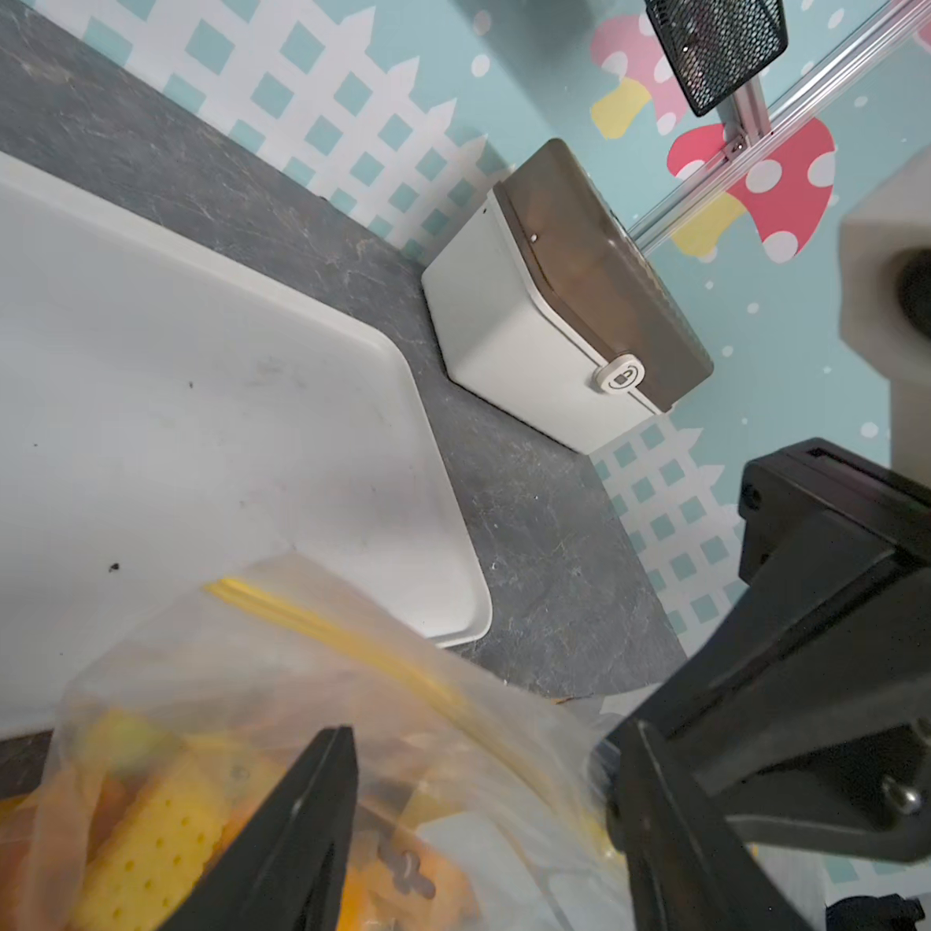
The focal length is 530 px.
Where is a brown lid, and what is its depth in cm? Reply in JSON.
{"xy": [598, 283], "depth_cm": 50.9}
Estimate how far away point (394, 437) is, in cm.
43.3
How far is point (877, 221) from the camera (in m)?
0.08
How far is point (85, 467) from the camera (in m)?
0.23
